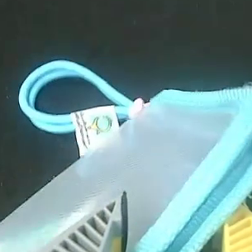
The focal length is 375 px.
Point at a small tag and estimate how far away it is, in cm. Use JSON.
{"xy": [96, 126], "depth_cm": 25.7}
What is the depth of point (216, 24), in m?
0.323
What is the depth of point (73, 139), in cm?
27.1
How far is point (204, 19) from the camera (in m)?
0.326
